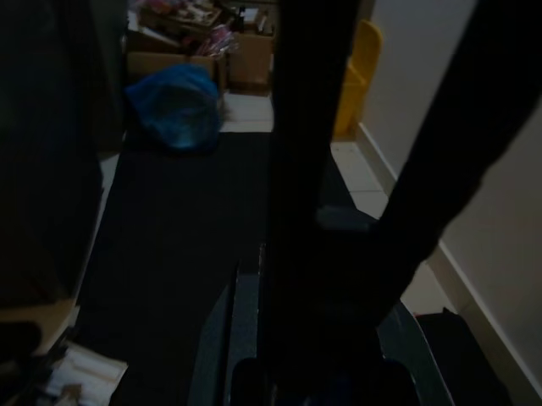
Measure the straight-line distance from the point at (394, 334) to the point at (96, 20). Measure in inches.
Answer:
46.4
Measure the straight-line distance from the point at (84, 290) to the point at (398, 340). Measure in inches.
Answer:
36.2
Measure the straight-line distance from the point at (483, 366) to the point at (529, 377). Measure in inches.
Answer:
3.7
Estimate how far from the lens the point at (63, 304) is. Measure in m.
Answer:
0.800
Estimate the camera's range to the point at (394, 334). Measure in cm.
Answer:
7.1
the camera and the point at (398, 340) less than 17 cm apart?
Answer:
Yep
